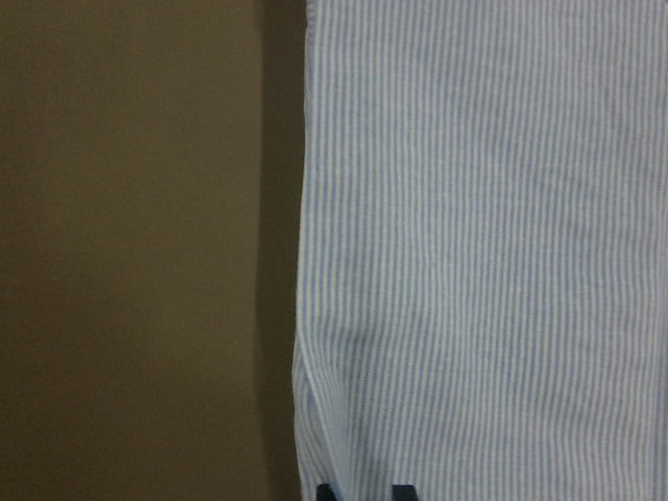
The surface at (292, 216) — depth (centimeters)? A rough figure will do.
That's 17 centimeters.

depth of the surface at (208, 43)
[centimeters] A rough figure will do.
The depth is 17 centimeters.

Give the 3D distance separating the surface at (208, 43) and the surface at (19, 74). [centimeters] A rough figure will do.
The distance is about 6 centimeters.

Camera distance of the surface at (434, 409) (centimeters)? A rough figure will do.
Its depth is about 16 centimeters.

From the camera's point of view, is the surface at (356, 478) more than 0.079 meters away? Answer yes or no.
Yes

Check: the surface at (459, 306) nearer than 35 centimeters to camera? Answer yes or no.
Yes

